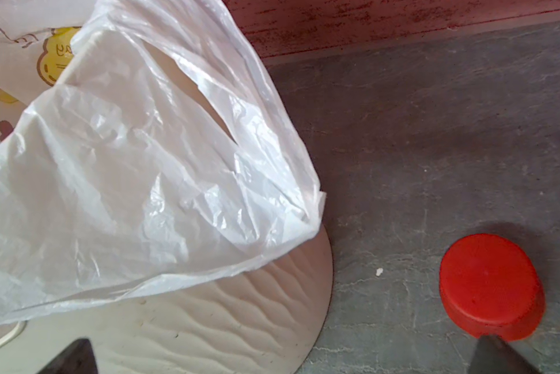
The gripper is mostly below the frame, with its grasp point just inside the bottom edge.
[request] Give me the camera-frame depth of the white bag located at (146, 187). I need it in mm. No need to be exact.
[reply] 155mm.
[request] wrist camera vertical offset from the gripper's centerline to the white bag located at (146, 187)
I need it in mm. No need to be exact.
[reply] A correction of 4mm up.
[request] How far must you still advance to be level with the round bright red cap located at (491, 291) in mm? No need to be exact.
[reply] That'd be 142mm.
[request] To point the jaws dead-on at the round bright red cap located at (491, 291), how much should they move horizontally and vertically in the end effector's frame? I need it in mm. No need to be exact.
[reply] The gripper should go 149mm right and 123mm down.
